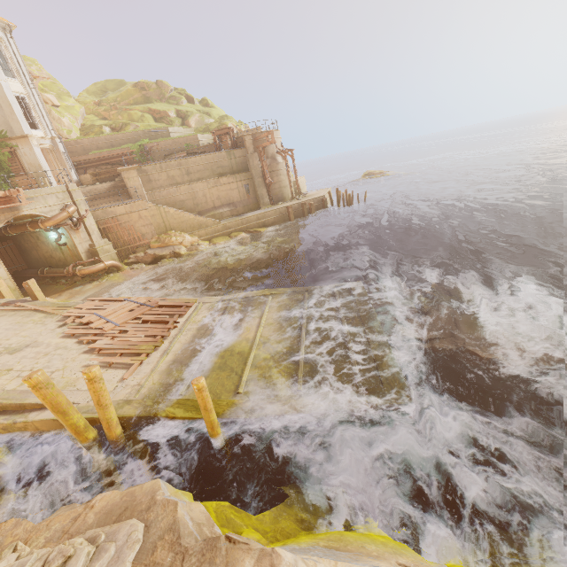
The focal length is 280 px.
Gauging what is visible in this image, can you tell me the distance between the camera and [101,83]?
41.4m

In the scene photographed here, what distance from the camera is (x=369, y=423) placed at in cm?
666

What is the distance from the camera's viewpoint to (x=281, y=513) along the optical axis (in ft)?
16.1

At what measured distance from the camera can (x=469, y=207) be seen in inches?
920

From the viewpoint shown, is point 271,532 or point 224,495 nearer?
point 271,532

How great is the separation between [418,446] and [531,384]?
127 inches

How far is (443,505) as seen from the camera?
17.1 feet

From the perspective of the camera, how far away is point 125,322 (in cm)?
1148

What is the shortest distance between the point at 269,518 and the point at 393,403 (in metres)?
3.45

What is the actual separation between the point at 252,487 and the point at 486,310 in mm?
9075

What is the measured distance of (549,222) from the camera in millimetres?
16875

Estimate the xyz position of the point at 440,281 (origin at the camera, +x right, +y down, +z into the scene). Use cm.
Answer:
(718, -10, 1295)

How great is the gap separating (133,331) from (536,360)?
41.5 ft

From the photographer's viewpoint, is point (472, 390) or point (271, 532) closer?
point (271, 532)

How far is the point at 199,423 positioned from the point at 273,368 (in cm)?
236

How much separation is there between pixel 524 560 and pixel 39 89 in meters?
44.8

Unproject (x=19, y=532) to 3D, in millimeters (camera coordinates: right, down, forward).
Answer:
(-3862, 3630, 4141)

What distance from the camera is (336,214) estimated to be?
100 feet

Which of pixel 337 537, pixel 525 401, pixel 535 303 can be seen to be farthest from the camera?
pixel 535 303

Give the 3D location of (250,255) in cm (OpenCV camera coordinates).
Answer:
(-240, -202, 2048)

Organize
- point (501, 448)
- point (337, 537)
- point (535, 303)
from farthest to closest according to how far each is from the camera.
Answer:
point (535, 303) > point (501, 448) > point (337, 537)

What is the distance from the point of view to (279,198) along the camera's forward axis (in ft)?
98.2

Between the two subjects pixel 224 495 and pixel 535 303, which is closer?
pixel 224 495
